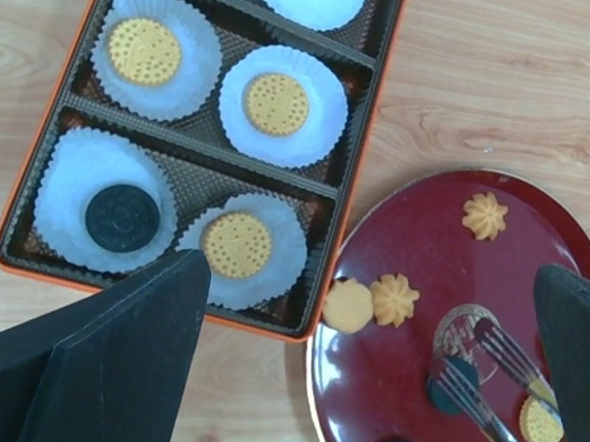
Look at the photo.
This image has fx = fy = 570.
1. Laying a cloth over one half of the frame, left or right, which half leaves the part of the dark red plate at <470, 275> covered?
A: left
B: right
B: right
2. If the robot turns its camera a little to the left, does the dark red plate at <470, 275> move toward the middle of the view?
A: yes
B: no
B: no
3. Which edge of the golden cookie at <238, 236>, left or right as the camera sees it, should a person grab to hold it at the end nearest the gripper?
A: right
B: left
A: right
